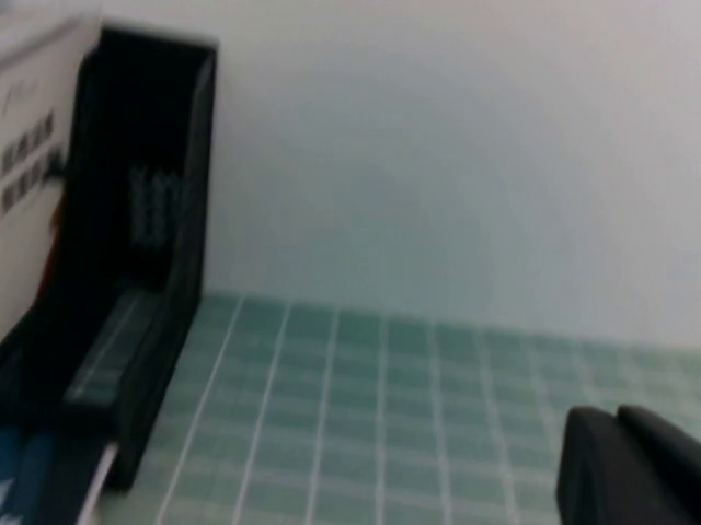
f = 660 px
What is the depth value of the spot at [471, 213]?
About 61.8 centimetres
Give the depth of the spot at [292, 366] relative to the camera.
About 58.9 centimetres
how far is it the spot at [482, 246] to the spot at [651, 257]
About 15.9 centimetres
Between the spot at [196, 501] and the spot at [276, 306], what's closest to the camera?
The spot at [196, 501]
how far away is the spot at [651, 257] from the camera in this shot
About 63.5 centimetres
